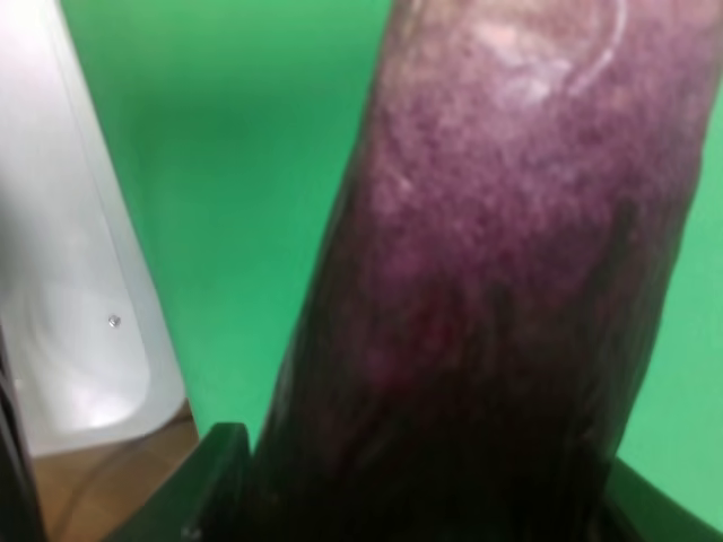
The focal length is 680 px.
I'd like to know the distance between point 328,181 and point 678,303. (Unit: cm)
Approx. 16.9 centimetres.
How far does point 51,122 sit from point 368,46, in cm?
Approx. 27.7 centimetres.
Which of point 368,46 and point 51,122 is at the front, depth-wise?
Point 368,46.
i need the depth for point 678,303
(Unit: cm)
Approx. 31.3 centimetres.
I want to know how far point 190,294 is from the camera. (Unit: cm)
Approx. 32.1 centimetres.
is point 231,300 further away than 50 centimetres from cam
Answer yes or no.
No.
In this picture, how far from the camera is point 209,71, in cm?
Approx. 30.0 centimetres.
